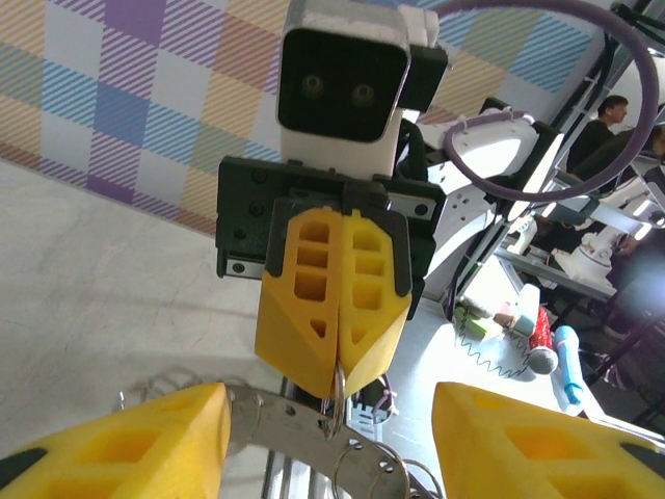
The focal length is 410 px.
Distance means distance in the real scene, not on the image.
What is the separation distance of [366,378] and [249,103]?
0.642 metres

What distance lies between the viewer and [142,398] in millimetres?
436

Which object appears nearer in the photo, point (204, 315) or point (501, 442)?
point (501, 442)

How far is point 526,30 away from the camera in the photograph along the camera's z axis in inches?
23.95

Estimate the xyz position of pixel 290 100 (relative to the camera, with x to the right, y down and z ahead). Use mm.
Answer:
(-13, -54, 145)

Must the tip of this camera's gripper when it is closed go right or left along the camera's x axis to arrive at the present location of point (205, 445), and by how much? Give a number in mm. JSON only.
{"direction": "left", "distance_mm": 24}

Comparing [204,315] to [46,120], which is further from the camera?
[46,120]

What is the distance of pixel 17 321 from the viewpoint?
0.451 meters

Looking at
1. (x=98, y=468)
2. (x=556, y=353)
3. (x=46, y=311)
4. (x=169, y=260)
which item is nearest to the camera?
(x=98, y=468)

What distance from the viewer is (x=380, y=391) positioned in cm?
57.2

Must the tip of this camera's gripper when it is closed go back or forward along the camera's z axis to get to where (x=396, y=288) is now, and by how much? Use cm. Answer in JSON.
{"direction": "forward", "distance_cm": 4.4}

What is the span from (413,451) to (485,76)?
56.5 cm

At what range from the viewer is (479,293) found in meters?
0.860

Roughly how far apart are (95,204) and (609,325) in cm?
326.3

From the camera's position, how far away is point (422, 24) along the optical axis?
144 mm

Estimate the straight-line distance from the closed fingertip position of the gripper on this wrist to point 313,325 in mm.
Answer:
35

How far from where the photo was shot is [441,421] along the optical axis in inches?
3.44

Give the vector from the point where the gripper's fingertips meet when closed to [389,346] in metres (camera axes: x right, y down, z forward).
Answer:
(0.020, -0.004, 0.042)

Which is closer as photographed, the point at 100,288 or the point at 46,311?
the point at 46,311

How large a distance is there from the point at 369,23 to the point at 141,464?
13.1 cm

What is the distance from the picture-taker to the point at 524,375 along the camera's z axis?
28.88 inches

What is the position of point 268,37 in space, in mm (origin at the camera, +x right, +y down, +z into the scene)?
(-91, -332, 632)

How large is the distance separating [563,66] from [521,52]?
72 mm

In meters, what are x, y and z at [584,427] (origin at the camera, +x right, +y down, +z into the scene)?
(0.044, 0.030, 0.069)

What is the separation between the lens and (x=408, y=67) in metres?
0.134

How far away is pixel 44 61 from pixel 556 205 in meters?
0.906

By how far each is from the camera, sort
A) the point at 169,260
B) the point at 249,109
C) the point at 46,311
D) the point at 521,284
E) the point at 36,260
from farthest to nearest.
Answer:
the point at 521,284
the point at 249,109
the point at 169,260
the point at 36,260
the point at 46,311
